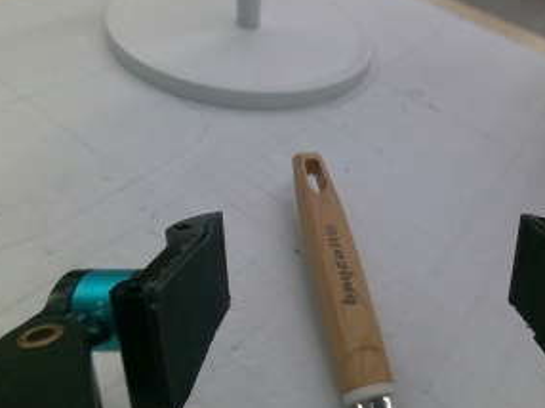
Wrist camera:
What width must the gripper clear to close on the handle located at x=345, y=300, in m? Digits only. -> 0.021
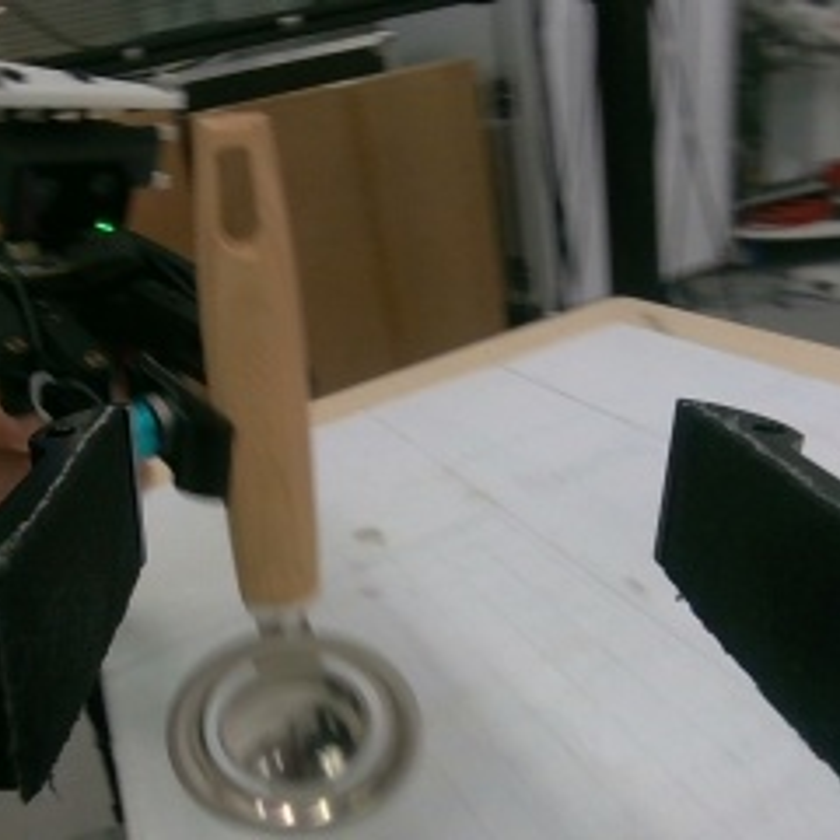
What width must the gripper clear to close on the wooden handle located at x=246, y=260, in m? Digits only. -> 0.022
